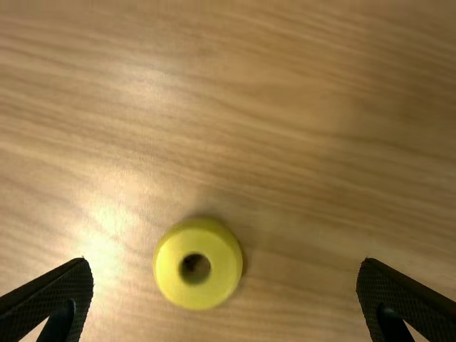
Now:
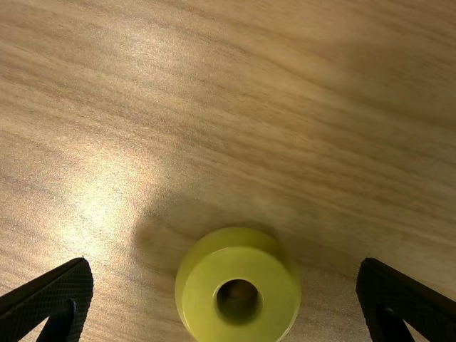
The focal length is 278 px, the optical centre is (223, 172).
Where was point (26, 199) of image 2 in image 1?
[47, 205]
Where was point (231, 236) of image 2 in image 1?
[190, 223]
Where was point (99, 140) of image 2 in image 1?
[98, 162]
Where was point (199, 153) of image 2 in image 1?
[168, 167]
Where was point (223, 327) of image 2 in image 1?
[185, 286]
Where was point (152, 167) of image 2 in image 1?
[136, 178]
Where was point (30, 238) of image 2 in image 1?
[51, 233]
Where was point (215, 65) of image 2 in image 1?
[177, 105]
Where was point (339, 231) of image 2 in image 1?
[272, 219]
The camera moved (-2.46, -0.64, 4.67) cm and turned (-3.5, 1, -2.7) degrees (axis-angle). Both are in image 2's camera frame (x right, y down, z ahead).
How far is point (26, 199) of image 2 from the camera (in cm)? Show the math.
Match in image 1: (47, 205)
Lens distortion: small
Corrected for the turn = (47, 205) rotated by (3.5, -1, 2.7) degrees = (40, 180)
Shift in y = 180 − 199 = -19 px
Pixels from centre = 180 − 172 = 8 px
Depth = (focal length × move down − pixels from centre × move ahead) ÷ shift = (278 × (-0.64) − 8 × 4.67) ÷ (-19) = (-177.92 − 37.36) ÷ (-19) = -215.28 ÷ (-19) = 11.3 cm
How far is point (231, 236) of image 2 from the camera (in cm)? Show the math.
Match in image 1: (190, 223)
Lens distortion: small
Corrected for the turn = (190, 223) rotated by (3.5, -1, 2.7) degrees = (183, 204)
Shift in x = 183 − 231 = -48 px
Pixels from centre = 183 − 223 = -40 px
Depth = (focal length × move right − pixels from centre × move ahead) ÷ shift = (278 × (-2.46) − (-40) × 4.67) ÷ (-48) = (-683.88 − (-186.8)) ÷ (-48) = -497.08 ÷ (-48) = 10.4 cm
